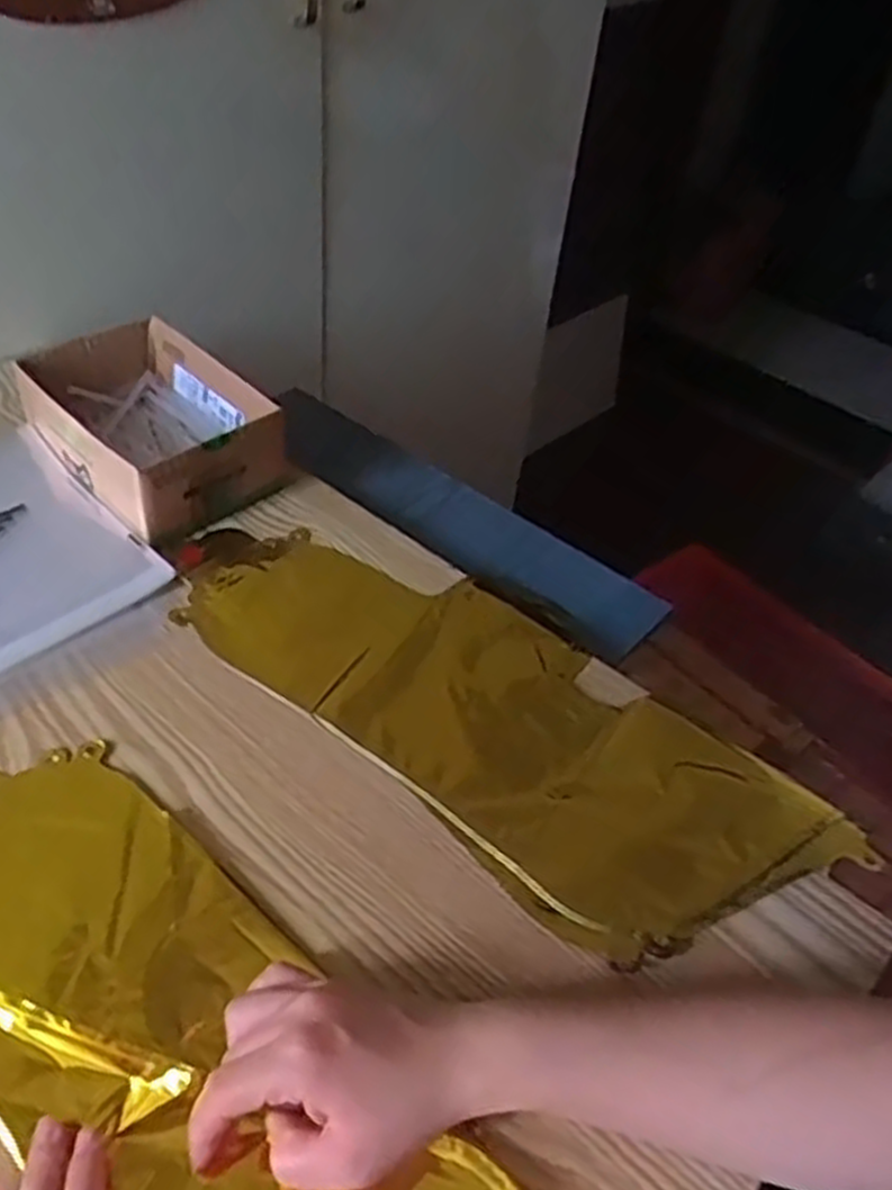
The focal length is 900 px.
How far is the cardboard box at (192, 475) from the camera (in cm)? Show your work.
Opposite edges: (68, 340), (245, 505)
Real size ~ 18.7 cm
Size in pixels = sqrt((245 - 68)**2 + (505 - 340)**2) = 242 px
Depth = focal length * real size / size in pixels = 900 * 18.7 / 242 = 69.5 cm
